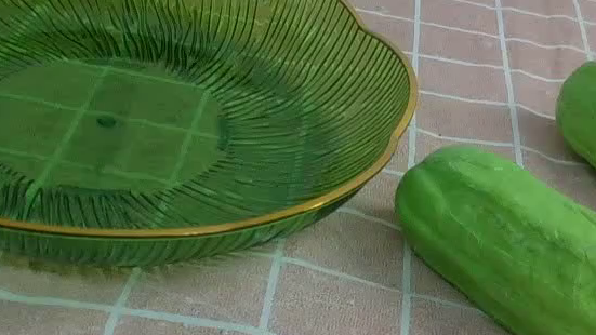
From where the picture was taken, the green plate located at column 63, row 239 is about 0.31m away.
The estimated depth of the spot at pixel column 463, row 183 from the camera is 0.35m.
The spot at pixel column 177, row 249 is at a depth of 0.32m.
The nearer to the camera, of the spot at pixel column 553, row 265 and the spot at pixel column 43, row 155, is the spot at pixel column 553, row 265.
Relative to the camera, the spot at pixel column 126, row 216 sits at a depth of 0.36m.
The spot at pixel column 260, row 254 has a depth from the camera of 0.36m.
